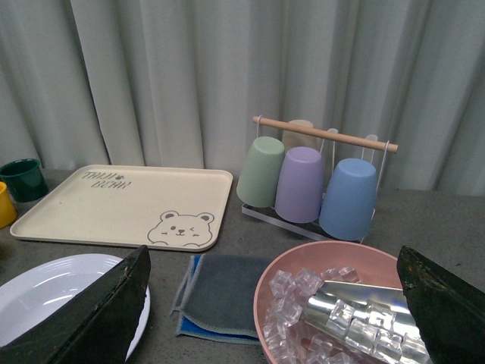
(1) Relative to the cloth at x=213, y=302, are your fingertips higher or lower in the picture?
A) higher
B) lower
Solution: A
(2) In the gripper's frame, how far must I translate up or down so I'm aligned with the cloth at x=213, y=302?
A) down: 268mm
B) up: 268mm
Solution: A
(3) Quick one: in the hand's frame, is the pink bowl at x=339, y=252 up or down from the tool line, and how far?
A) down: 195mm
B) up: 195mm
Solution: A
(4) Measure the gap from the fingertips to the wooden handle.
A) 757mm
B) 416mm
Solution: B
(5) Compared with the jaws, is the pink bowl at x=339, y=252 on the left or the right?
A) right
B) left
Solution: A
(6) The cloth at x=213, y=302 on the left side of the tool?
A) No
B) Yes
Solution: B
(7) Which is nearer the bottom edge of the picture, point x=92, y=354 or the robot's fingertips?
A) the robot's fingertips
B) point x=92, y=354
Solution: B
